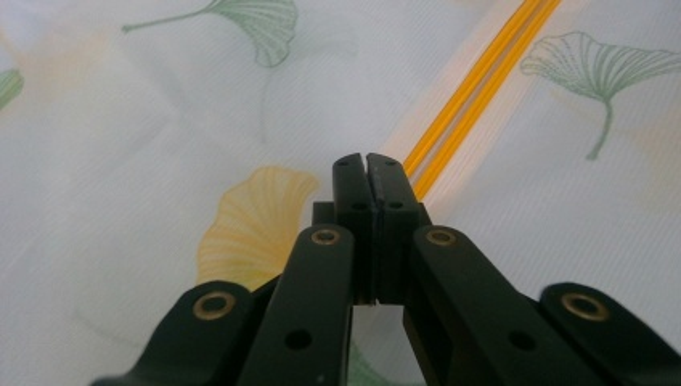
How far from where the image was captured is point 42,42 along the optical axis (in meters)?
0.129

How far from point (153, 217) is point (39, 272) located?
35mm

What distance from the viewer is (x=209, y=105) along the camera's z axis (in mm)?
121

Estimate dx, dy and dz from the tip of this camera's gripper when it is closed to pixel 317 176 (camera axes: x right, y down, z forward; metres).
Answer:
(-0.012, -0.001, 0.007)

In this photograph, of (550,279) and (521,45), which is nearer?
(550,279)

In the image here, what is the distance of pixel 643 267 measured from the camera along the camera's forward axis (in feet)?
0.366

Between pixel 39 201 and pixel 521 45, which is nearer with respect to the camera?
pixel 39 201

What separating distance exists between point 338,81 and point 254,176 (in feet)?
0.152

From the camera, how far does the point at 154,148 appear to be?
0.114m

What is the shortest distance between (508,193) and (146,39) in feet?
0.460

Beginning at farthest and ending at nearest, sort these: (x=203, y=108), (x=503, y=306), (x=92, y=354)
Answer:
(x=203, y=108) → (x=92, y=354) → (x=503, y=306)

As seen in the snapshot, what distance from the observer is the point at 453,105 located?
125 mm

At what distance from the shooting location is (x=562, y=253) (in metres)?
0.111

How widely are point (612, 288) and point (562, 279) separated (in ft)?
0.053

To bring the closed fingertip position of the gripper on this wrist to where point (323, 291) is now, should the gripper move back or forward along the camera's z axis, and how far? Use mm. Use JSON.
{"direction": "back", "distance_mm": 54}

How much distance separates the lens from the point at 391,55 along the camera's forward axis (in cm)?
13.1

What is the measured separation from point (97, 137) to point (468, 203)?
0.124m

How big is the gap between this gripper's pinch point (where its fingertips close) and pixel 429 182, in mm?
26

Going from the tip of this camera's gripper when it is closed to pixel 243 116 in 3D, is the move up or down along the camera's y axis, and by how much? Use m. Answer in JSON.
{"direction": "up", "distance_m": 0.022}

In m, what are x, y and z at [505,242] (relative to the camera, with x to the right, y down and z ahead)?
(0.053, 0.016, 0.111)

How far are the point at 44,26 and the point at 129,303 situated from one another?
0.113 meters

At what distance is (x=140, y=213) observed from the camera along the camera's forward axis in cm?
10.8

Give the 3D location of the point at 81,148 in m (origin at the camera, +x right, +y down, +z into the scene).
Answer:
(-0.085, -0.015, 0.113)

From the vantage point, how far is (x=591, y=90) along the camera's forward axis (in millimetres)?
128

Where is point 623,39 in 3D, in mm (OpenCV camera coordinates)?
(112, -61, 137)

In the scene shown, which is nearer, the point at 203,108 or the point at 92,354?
the point at 92,354

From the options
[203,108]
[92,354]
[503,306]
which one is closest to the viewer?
[503,306]
